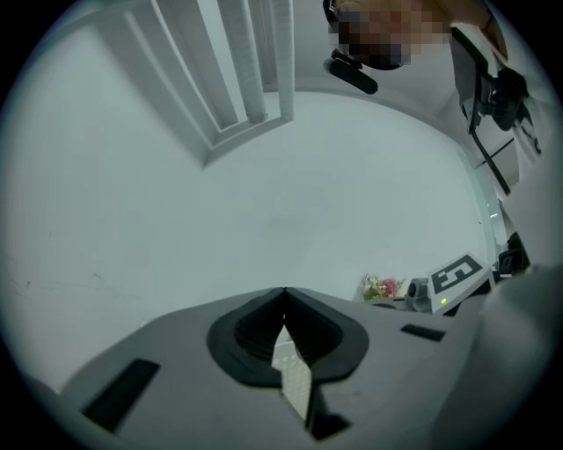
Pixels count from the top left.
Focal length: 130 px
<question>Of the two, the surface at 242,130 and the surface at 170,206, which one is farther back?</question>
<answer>surface at 242,130</answer>
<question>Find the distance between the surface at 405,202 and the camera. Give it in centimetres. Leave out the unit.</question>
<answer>56.2</answer>
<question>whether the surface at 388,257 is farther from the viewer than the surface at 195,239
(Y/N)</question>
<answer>N</answer>
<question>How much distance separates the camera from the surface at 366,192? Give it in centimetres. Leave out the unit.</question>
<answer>58.8</answer>
